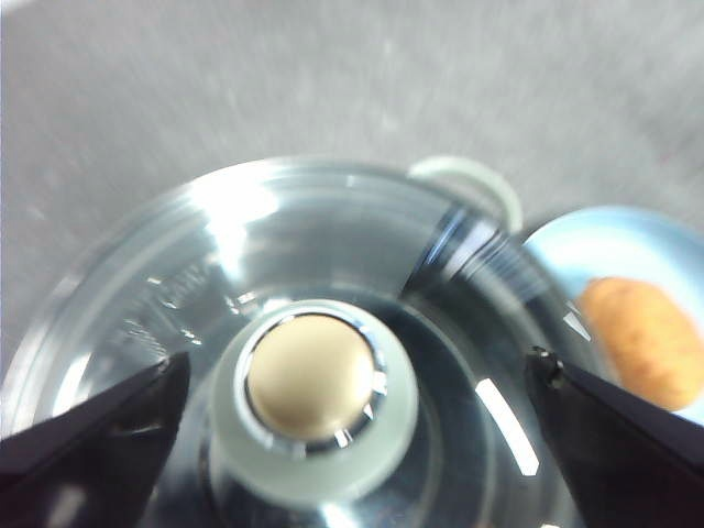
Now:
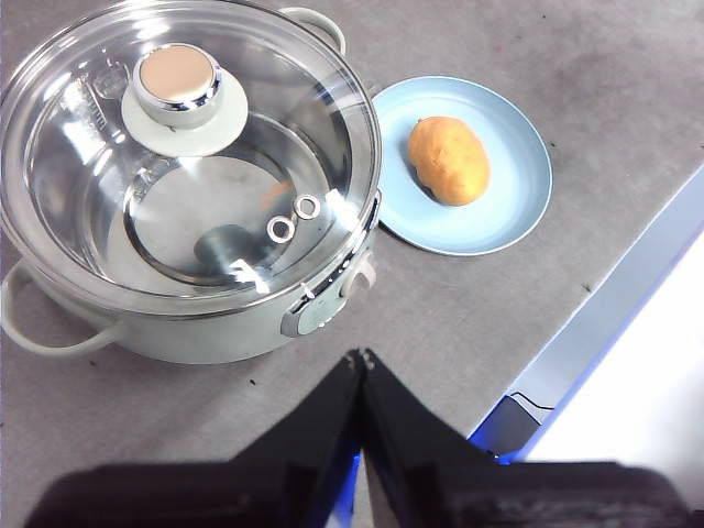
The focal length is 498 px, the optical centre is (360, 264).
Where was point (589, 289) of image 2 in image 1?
out of view
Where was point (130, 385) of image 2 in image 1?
out of view
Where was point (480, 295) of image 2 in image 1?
out of view
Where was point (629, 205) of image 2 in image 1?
out of view
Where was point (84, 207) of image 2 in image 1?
hidden
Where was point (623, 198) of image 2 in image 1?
out of view
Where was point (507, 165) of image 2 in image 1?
out of view
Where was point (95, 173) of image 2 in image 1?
hidden
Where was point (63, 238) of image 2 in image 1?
out of view
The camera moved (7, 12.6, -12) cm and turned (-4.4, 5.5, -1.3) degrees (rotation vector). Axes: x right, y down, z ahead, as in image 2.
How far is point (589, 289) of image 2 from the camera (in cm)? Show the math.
In image 1: out of view, so can't triangulate
Depth by eye ~ 47.0 cm
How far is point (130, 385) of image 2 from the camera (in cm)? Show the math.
In image 1: out of view, so can't triangulate
Depth by eye ~ 39.3 cm
